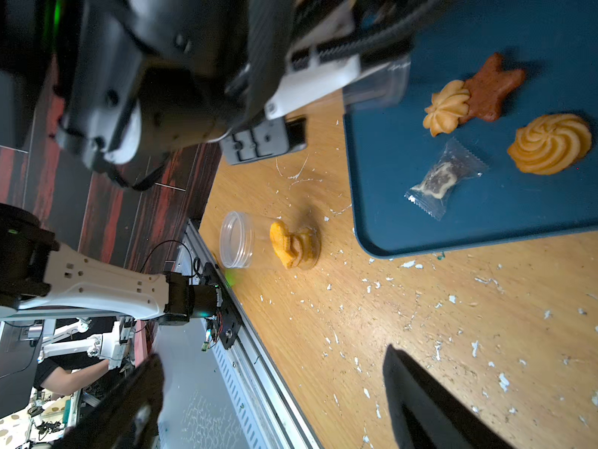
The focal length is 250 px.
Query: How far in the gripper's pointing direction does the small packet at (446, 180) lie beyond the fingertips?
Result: About 0.151 m.
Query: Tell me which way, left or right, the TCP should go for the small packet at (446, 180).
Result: Should be right.
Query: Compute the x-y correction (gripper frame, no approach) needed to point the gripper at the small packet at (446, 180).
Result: Go 0.152 m right and 0.020 m up.
